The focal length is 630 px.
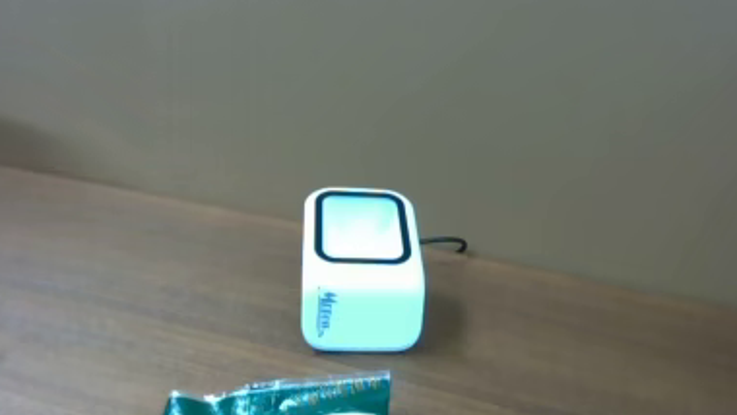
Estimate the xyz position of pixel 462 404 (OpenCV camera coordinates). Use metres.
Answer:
(0.063, 0.132, 0.410)

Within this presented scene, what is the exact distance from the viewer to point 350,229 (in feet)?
1.59

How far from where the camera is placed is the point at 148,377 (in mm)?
419

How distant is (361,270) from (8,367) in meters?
0.24

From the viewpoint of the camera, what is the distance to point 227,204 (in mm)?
719

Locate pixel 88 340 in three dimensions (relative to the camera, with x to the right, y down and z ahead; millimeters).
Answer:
(-201, 96, 455)

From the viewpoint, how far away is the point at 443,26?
581 millimetres

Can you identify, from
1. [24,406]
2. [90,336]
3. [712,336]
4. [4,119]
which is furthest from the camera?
[4,119]

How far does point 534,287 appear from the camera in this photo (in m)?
0.58

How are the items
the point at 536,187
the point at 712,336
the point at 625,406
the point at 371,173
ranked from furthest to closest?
1. the point at 371,173
2. the point at 536,187
3. the point at 712,336
4. the point at 625,406

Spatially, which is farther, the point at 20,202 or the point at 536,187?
the point at 20,202

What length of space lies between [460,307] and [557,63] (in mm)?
232

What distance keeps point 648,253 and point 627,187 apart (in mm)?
69

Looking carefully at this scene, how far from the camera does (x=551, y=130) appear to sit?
0.58 m

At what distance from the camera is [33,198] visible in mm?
701

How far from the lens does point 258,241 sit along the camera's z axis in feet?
2.08

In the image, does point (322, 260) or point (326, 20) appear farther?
point (326, 20)

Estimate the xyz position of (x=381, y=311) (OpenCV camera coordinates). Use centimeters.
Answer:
(1.0, 7.5, 45.0)

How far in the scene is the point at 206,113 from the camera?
27.15 inches

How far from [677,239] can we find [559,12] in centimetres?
23.5

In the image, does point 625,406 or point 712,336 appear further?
point 712,336

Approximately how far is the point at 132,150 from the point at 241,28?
0.20 m

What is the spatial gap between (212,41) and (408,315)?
1.219 ft
